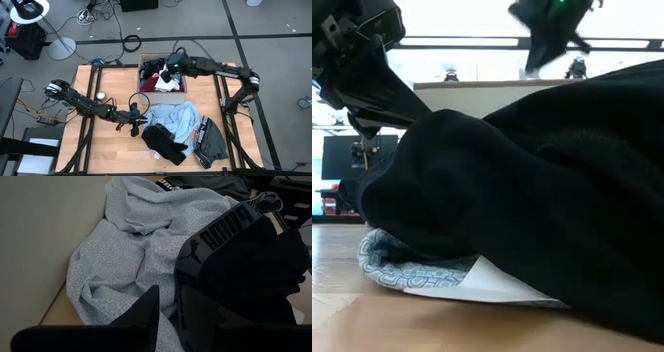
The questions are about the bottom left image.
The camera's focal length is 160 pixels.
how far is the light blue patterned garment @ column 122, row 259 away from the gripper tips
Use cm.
about 14.0 centimeters

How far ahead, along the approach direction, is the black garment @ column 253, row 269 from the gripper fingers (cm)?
about 5.7 centimeters

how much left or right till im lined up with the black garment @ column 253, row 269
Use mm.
right 90 millimeters

